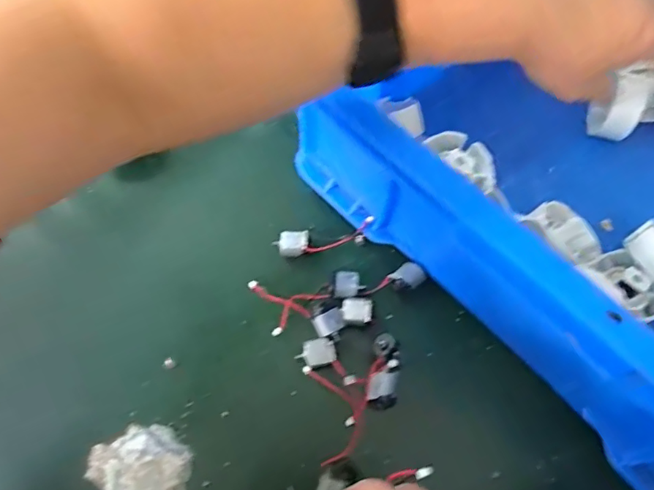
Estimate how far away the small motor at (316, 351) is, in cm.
37.0
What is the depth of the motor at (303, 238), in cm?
40.2
